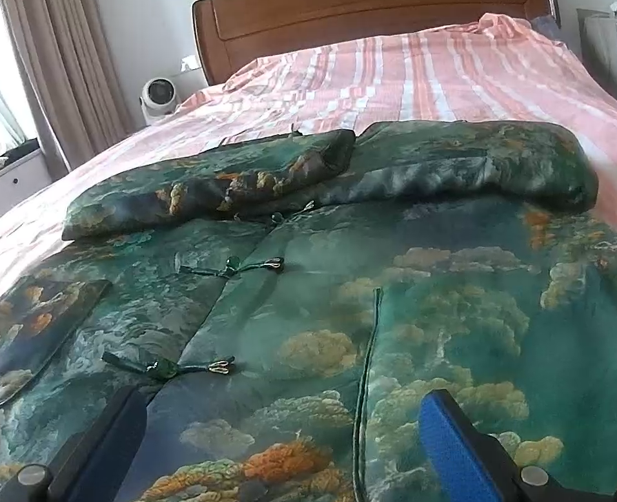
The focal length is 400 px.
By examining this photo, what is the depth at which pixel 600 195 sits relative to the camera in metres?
0.29

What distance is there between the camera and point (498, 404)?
0.14 meters

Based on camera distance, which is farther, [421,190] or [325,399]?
[421,190]

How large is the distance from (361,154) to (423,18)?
150.8cm

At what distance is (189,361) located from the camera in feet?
0.64

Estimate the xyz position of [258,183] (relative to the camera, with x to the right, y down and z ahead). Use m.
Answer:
(-0.044, -0.061, 0.352)

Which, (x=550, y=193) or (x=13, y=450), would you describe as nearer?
(x=13, y=450)

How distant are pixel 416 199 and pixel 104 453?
0.29 metres

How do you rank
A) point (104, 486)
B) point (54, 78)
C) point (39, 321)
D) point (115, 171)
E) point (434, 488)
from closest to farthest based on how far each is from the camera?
point (104, 486)
point (434, 488)
point (39, 321)
point (115, 171)
point (54, 78)

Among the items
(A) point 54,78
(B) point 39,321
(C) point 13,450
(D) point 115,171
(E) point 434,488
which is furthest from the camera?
(A) point 54,78

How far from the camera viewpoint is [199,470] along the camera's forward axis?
0.443ft

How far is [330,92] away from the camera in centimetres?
109.2

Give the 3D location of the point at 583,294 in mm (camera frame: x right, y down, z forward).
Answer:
(140, 18, 166)

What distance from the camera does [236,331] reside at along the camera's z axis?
0.21 meters

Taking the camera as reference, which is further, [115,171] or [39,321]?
[115,171]

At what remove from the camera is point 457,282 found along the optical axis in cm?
20.1

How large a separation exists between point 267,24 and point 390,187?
1.75 m

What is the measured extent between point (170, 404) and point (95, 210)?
297mm

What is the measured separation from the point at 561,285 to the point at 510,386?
70 mm

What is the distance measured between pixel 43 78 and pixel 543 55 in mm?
2353

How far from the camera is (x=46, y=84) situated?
1685 millimetres

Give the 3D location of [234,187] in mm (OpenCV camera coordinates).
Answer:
(-67, -58, 357)

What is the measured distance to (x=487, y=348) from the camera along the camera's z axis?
0.521ft
